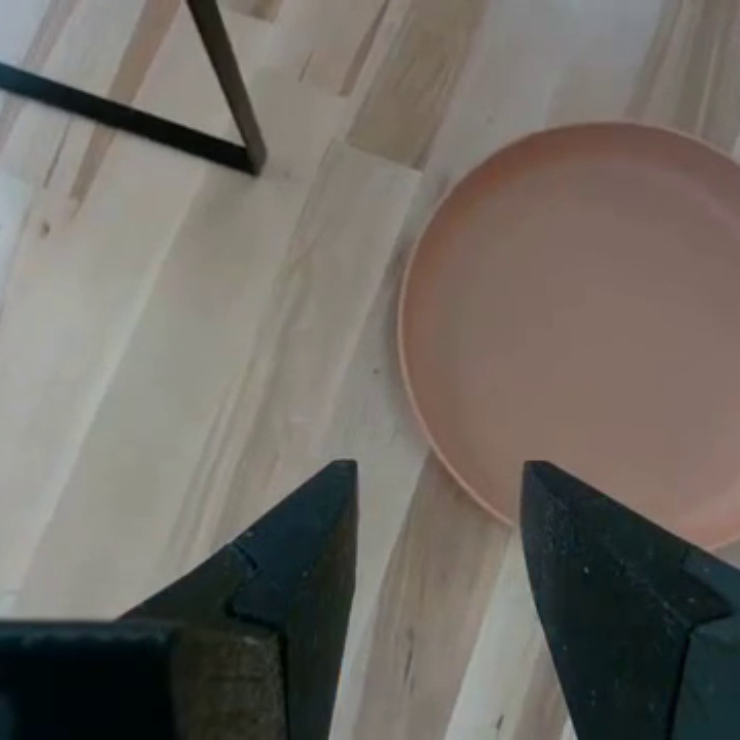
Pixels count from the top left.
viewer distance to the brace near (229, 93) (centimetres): 22.7
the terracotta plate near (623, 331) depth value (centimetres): 29.4
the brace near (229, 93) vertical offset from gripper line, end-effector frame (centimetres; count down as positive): -6.9
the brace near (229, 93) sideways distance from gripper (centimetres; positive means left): 6.5
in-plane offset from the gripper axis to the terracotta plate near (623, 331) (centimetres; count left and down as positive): (-9.4, 2.7)
